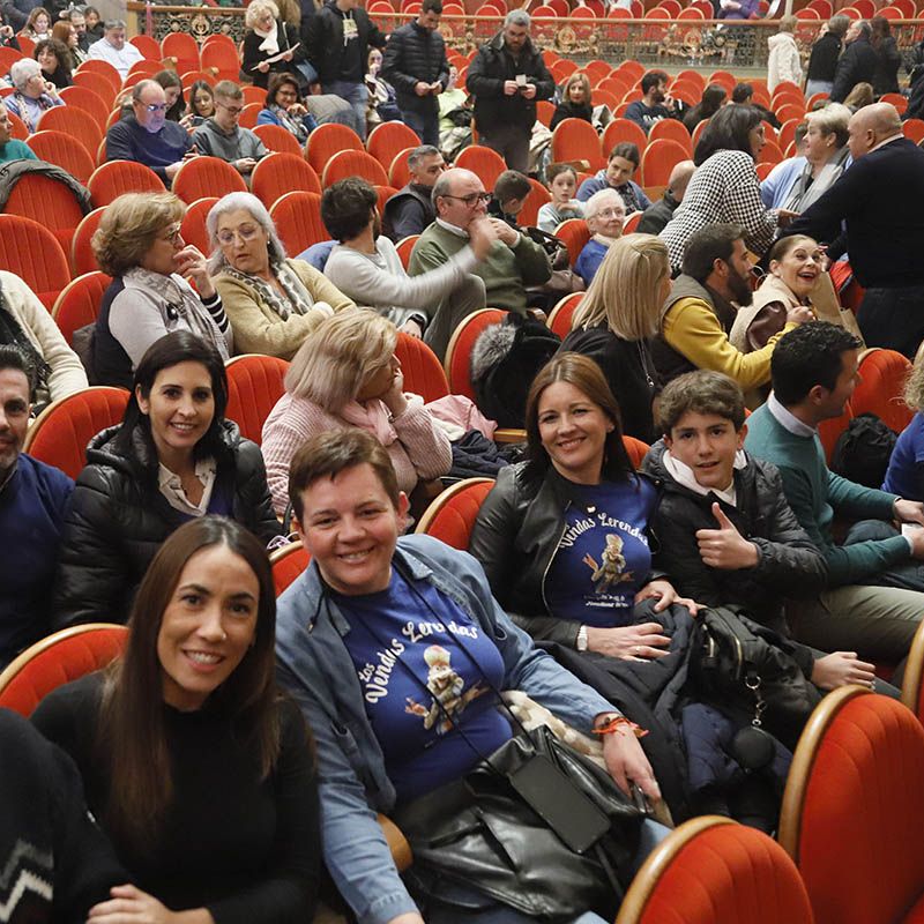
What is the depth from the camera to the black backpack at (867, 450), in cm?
324.6
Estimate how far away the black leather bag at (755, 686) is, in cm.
207.6
